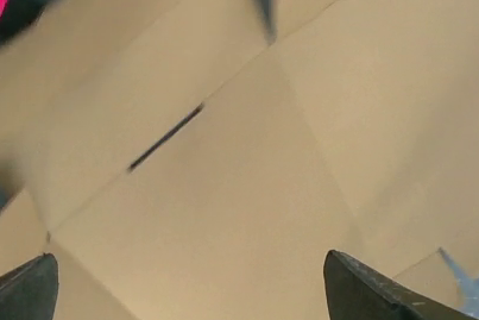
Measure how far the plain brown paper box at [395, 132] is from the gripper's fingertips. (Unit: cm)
Close to 28.8 centimetres.

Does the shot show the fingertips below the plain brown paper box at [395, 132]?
Yes.

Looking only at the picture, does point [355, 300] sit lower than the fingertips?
Yes.

